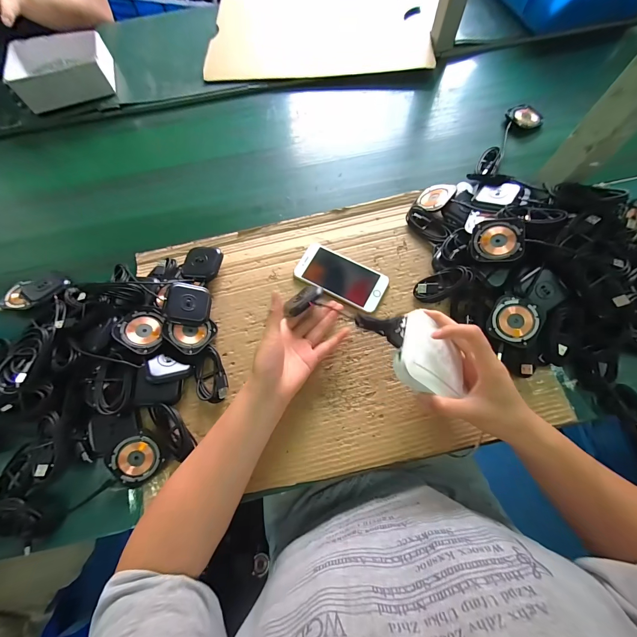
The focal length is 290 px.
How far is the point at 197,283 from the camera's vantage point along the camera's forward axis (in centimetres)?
43.2

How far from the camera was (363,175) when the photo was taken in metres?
0.523

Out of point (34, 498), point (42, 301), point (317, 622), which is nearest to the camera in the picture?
point (317, 622)

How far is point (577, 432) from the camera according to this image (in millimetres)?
895

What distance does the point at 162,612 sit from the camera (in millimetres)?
242

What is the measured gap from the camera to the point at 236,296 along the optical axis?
0.437 m

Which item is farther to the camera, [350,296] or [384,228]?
[384,228]

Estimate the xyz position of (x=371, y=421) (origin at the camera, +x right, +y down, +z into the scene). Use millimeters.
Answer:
(69, 135, 374)

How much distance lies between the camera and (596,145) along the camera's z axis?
0.342m

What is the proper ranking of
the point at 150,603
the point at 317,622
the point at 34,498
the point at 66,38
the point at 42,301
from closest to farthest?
the point at 317,622 → the point at 150,603 → the point at 34,498 → the point at 42,301 → the point at 66,38

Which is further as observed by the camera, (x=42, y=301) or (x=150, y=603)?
(x=42, y=301)

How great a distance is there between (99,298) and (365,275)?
369 millimetres

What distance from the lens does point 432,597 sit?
9.01 inches

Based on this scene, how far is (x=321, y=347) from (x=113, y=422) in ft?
0.918

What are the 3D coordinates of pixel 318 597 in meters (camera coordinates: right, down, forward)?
(0.000, 0.227, 0.233)

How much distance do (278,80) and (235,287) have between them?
488 mm

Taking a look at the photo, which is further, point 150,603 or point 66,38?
point 66,38

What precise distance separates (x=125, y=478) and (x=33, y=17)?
36.84 inches

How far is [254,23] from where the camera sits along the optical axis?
67.5cm

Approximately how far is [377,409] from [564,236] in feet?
1.087

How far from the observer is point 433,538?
27.1 cm

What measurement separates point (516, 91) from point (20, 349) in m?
1.122

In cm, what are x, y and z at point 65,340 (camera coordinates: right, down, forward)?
(-33.7, 2.9, 38.2)
